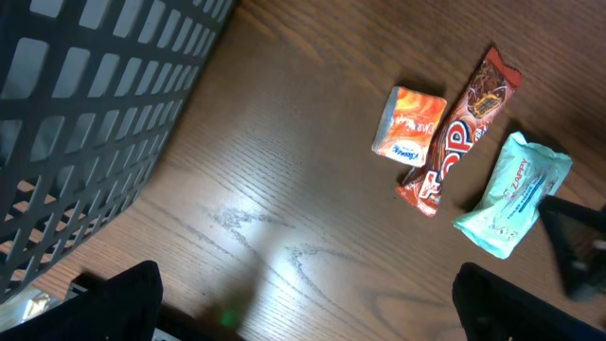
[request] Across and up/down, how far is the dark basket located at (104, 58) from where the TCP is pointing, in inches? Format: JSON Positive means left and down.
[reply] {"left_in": 4.2, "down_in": -2.1}
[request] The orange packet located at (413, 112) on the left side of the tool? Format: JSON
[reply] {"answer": false}
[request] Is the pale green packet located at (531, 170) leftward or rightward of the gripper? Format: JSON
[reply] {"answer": "right"}
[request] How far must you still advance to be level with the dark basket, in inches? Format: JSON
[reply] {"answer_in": 4.1}
